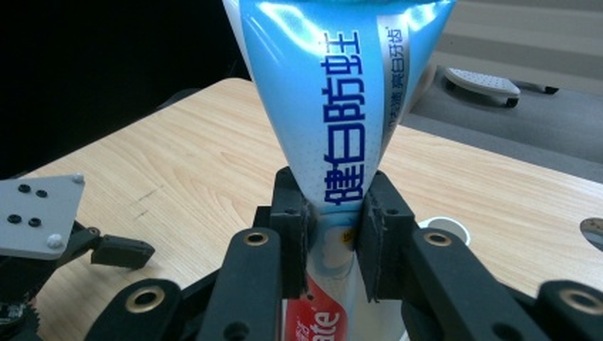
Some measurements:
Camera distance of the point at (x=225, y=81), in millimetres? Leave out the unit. 553
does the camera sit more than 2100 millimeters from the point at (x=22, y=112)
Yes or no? no
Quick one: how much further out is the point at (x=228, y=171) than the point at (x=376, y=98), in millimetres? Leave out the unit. 281
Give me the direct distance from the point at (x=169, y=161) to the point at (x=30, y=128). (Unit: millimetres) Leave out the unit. 1043
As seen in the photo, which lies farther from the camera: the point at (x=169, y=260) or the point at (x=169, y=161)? point at (x=169, y=161)
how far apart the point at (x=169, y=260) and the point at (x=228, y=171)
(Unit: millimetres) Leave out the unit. 122
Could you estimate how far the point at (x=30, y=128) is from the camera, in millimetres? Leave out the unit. 1057
